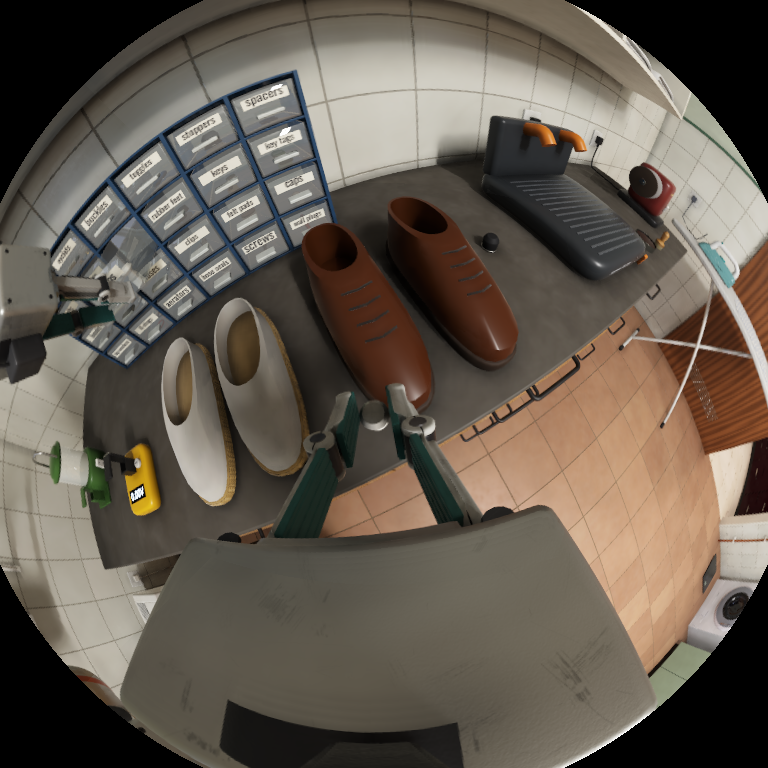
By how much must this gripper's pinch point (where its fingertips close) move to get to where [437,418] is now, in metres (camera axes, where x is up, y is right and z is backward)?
(-0.018, 0.067, -0.104)

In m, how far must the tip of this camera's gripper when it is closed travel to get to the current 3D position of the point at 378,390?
0.075

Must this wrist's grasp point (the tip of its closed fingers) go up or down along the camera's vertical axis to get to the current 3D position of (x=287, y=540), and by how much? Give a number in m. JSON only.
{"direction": "down", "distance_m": 0.021}

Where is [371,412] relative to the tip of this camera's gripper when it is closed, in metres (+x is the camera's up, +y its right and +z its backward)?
(0.000, -0.001, -0.008)

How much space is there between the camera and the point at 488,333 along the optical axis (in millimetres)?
251

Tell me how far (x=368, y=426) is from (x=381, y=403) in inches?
0.75

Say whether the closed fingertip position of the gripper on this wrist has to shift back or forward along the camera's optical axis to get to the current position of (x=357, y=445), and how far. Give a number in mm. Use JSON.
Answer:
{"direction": "forward", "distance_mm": 102}

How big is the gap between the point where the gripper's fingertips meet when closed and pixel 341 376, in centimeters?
14.1

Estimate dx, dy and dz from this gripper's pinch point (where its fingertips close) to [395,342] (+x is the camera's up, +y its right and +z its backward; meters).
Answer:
(0.060, 0.019, -0.070)

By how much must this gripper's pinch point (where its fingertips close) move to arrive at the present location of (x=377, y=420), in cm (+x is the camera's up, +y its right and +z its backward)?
(-0.5, 0.3, -0.6)

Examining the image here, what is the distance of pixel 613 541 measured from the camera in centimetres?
80.8

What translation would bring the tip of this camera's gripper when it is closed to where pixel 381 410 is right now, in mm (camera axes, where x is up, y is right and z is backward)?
(2, 6, -8)

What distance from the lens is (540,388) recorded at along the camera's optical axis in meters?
1.152

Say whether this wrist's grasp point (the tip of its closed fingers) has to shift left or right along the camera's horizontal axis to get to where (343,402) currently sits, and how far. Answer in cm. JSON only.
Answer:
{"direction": "left", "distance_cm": 1.9}

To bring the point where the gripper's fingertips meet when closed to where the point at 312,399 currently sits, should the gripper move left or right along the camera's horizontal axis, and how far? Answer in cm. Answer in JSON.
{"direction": "left", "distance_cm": 7.7}

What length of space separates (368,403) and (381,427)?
0.064 feet

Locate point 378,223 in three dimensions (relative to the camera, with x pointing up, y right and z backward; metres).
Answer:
(0.289, -0.010, -0.398)

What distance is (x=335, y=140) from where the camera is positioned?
0.352 metres

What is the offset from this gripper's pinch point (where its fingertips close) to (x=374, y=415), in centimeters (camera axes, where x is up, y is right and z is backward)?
(-0.2, 0.1, -0.7)

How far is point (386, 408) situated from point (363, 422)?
0.063 feet
